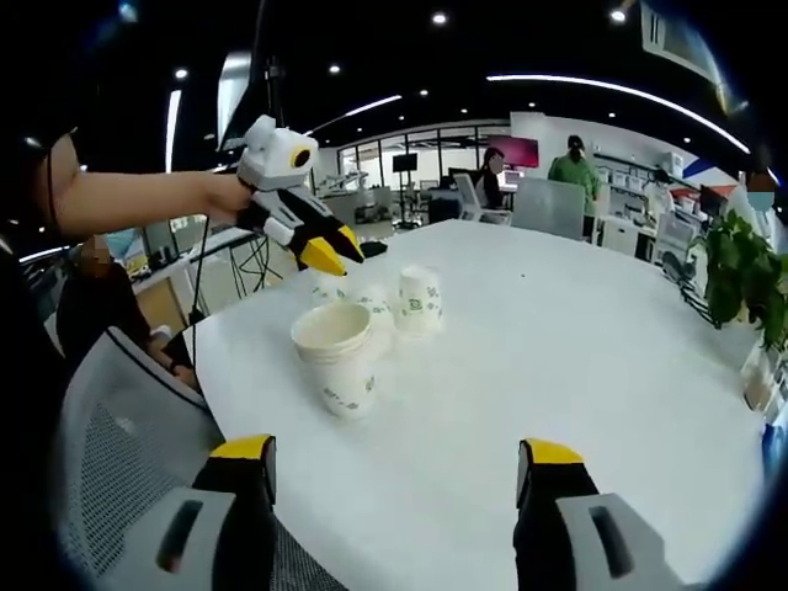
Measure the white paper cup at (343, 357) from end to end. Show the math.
Real size ≈ 11.2 cm
Endpoints: (322, 307), (366, 411)
Apparent size = √((366 - 322)² + (411 - 307)²) = 113 px
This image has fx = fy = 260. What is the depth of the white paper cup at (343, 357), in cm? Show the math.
Depth = focal length × real size / apparent size = 260 × 11.2 / 113 = 25.8 cm
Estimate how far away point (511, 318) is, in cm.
39.1
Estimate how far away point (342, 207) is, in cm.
473.7
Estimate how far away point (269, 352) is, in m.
0.359
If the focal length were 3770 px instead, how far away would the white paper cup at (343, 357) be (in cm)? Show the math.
Depth = focal length × real size / apparent size = 3770 × 11.2 / 113 = 373.7 cm
